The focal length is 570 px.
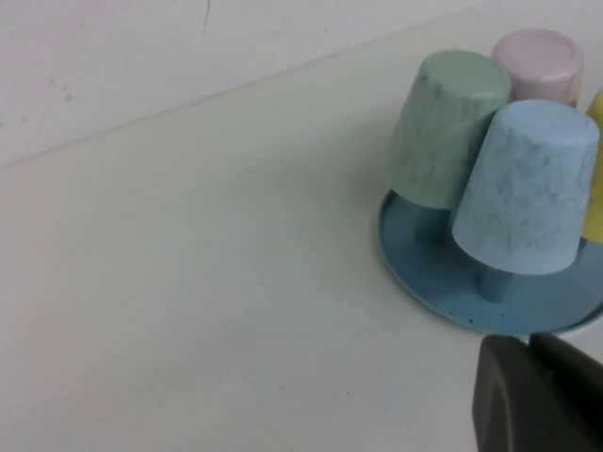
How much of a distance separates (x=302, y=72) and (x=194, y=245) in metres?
0.298

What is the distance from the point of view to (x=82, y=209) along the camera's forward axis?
0.505 metres

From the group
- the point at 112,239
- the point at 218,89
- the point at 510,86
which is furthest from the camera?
the point at 218,89

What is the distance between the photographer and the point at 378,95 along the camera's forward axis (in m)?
0.640

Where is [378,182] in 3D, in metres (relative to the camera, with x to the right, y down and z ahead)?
(0.075, -0.048, 0.531)

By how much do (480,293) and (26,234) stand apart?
37.0cm

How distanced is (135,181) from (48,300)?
14.6cm

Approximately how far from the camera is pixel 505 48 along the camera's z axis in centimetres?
38.0

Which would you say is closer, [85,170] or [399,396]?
[399,396]

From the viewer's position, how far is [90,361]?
39.7cm

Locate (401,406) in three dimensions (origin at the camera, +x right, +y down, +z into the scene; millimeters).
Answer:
(67, 111, 368)

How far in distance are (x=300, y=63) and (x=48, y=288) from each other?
370mm

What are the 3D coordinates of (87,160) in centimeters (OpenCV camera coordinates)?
(-20.3, -7.1, 55.3)

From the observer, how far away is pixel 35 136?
0.520 m

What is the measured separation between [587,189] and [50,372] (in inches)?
14.23

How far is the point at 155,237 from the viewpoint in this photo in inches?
18.96

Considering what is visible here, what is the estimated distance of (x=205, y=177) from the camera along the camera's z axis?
538mm

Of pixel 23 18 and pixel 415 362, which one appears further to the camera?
pixel 23 18

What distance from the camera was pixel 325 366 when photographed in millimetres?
389

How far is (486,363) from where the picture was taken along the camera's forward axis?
0.107m

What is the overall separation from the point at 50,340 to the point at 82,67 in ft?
0.798

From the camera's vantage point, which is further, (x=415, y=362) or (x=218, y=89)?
(x=218, y=89)

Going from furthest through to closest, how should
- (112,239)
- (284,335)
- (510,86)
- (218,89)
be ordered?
(218,89), (112,239), (284,335), (510,86)
